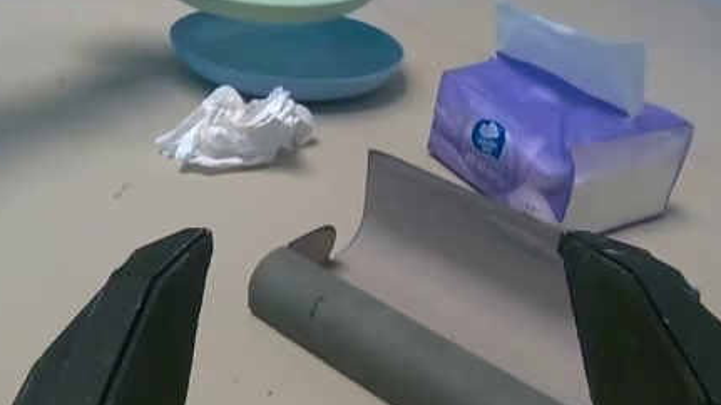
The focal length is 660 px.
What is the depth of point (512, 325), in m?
0.287
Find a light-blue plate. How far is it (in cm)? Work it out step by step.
Pixel: (286, 56)
Edges: (175, 55), (403, 62)
Apparent size = sqrt((403 - 175)^2 + (62 - 55)^2) = 228 px
Actual size ≈ 17.5 cm
Distance = focal length * actual size / apparent size = 660 * 17.5 / 228 = 50.7 cm
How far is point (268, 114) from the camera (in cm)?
37.7
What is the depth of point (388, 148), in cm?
43.6
